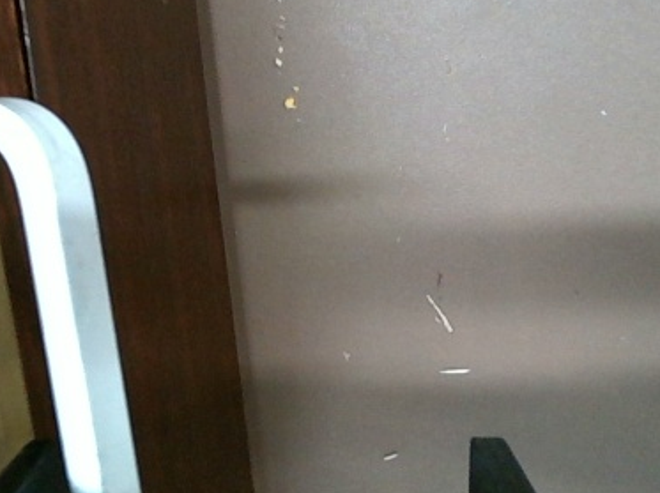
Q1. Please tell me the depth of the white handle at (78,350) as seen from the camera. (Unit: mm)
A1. Depth: 128 mm.

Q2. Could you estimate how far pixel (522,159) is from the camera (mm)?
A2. It's about 247 mm away.

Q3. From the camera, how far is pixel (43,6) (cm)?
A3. The camera is 17.0 cm from pixel (43,6).

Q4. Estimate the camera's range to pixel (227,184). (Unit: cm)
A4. It's about 27.9 cm away.

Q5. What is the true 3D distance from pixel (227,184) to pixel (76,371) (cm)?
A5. About 15.8 cm apart.

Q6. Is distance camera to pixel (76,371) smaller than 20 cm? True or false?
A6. True.

